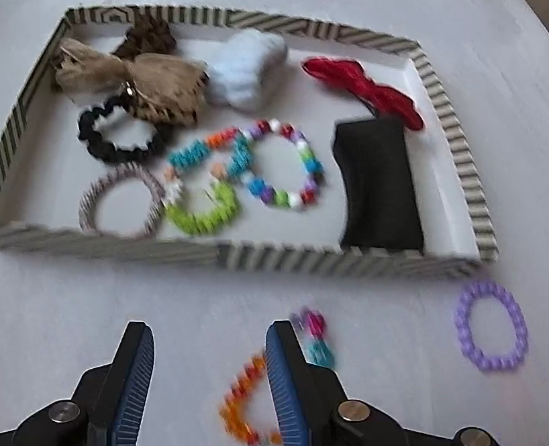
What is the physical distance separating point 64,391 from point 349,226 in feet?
0.635

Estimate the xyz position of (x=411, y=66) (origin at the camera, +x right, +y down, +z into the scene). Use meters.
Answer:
(0.136, -0.149, 0.365)

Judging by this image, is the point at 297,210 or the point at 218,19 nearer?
the point at 297,210

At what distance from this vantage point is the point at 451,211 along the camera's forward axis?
297 millimetres

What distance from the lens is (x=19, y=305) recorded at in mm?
205

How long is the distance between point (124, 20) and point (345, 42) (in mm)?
203

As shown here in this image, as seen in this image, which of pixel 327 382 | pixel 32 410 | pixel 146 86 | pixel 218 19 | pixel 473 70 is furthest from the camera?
pixel 473 70

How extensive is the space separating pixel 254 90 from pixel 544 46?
48.8cm

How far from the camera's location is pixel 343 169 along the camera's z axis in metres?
0.292

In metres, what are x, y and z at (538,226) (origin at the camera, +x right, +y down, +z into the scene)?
(0.242, 0.003, 0.320)

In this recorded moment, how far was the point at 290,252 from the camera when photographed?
0.724ft

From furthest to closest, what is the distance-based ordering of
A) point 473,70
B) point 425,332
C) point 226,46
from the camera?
point 473,70, point 226,46, point 425,332

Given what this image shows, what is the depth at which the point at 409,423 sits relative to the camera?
0.218 meters

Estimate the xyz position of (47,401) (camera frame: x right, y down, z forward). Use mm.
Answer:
(-120, 98, 184)

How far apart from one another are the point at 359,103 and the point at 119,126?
19.8 centimetres

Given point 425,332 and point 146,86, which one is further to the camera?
point 146,86

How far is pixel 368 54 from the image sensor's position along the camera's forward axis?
367 millimetres

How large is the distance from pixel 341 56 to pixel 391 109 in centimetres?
9.8

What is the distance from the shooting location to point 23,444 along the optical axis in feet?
0.194

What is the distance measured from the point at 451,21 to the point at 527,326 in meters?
0.365

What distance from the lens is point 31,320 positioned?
0.666 ft

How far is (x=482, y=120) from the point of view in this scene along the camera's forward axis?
373 millimetres
